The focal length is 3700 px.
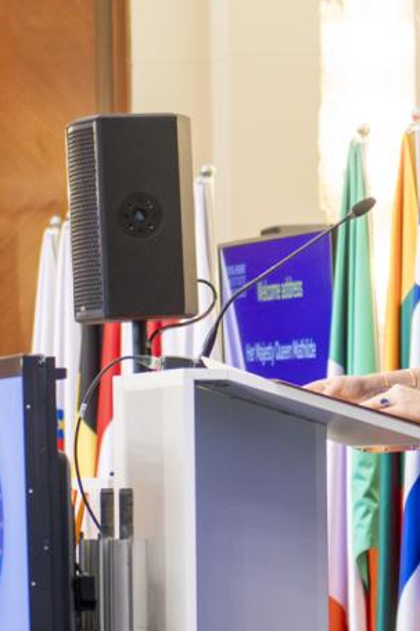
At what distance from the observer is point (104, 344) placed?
10.9 metres

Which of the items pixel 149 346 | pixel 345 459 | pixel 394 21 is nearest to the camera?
pixel 149 346

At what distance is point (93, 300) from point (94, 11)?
6.33 meters

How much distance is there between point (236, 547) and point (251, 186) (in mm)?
6175

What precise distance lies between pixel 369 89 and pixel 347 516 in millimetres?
2380

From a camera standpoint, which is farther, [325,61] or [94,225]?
[325,61]

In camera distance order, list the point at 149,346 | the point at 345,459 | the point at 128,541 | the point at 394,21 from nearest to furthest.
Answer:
the point at 128,541 < the point at 149,346 < the point at 345,459 < the point at 394,21

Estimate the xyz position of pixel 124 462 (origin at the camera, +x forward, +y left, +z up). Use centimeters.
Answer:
(566, 13, -22)

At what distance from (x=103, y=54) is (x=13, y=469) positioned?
710cm

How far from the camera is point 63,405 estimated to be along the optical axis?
434 inches

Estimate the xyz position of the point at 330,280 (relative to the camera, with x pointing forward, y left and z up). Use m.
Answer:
(9.70, -0.32, 0.09)

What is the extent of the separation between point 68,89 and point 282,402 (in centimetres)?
717

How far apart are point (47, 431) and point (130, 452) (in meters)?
0.27

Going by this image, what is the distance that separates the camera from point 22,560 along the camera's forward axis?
5.37m

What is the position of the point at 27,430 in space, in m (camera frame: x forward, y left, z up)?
(5.40, 0.27, -0.17)

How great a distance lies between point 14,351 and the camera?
12.2m

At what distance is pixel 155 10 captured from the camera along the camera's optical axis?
12.3m

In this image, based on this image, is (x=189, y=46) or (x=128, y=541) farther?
(x=189, y=46)

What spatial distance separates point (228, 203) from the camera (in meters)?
11.8

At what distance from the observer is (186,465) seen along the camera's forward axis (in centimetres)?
531

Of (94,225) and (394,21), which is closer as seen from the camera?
(94,225)

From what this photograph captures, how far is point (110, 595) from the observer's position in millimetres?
5456

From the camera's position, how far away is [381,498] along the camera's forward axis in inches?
351
